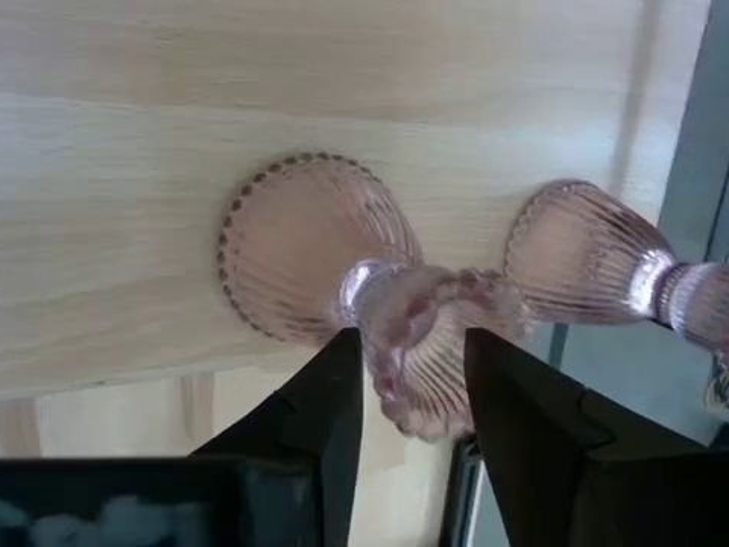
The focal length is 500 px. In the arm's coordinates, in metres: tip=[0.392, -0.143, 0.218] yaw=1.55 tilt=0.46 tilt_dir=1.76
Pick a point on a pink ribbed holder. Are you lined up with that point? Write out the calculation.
Pink ribbed holder: pixel (597, 274)
Going straight down, the gripper lands at: (337, 289)
Offset right in the picture ≈ 0.116 m
Offset up in the picture ≈ -0.010 m, ignoring height (the point only appears above the landing spot because of the viewpoint)
Picture right, in the arm's axes = (cos(yaw), sin(yaw)) = (cos(1.55), sin(1.55)) = (0.021, 1.000)
Picture up, in the arm's axes = (-sin(yaw), cos(yaw)) = (-1.000, 0.021)
Move = offset right × picture right + offset up × picture up = 0.116 × (0.021, 1.000) + (-0.010) × (-1.000, 0.021) = (0.012, 0.116) m
Goal = tip + move = (0.392, -0.143) + (0.012, 0.116) = (0.404, -0.027) m
Distance to move = √(0.012² + 0.116²) = 0.117 m
Lined up (within 0.02 m)? 0.117 ≥ 0.02, so no
